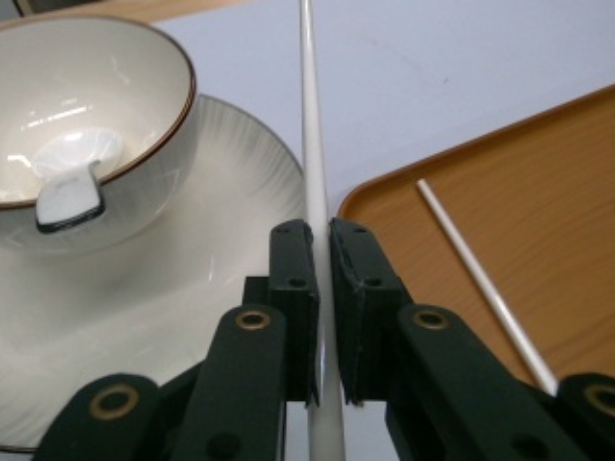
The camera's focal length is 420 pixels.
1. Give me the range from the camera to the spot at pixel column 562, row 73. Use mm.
310 millimetres from the camera.
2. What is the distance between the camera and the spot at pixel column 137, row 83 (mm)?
It's about 191 millimetres away.
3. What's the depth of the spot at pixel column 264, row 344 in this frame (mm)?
65 millimetres, roughly.
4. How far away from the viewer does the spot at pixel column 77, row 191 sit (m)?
The spot at pixel column 77, row 191 sits about 0.108 metres away.
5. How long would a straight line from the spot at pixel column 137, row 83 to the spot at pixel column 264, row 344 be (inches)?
6.7 inches
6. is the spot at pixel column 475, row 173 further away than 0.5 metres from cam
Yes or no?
no
